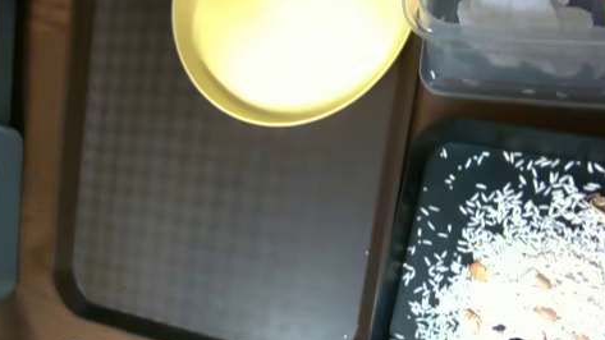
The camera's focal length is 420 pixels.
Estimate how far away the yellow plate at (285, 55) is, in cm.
31.5
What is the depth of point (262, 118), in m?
0.310
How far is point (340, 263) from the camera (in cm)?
30.5
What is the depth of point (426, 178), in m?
0.285
